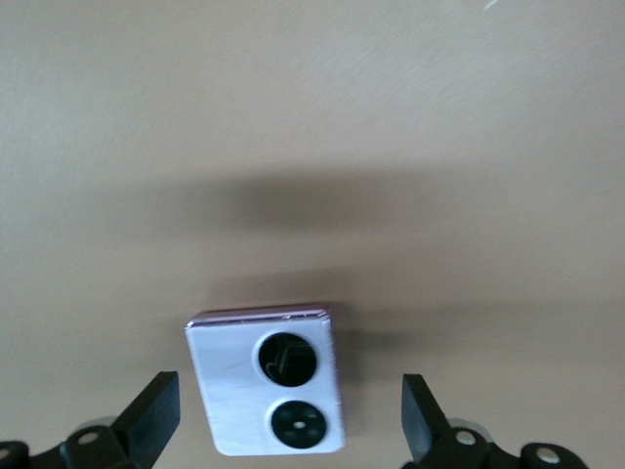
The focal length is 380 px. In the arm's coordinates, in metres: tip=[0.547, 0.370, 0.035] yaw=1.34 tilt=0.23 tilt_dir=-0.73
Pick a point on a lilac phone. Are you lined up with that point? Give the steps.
Lilac phone: at (267, 379)
Going straight down, the gripper lands at: (299, 352)
Offset right in the picture ≈ -0.017 m
Offset up in the picture ≈ -0.017 m
Picture right, in the arm's axes = (cos(yaw), sin(yaw)) = (cos(1.34), sin(1.34)) = (0.229, 0.973)
Picture up, in the arm's axes = (-sin(yaw), cos(yaw)) = (-0.973, 0.229)
Move = offset right × picture right + offset up × picture up = -0.017 × (0.229, 0.973) + (-0.017) × (-0.973, 0.229) = (0.013, -0.020) m
Target = tip + move = (0.547, 0.370) + (0.013, -0.020) = (0.560, 0.350) m
Distance to move = √(0.013² + (-0.020)²) = 0.024 m
Lined up (within 0.02 m)? 0.024 ≥ 0.02, so no
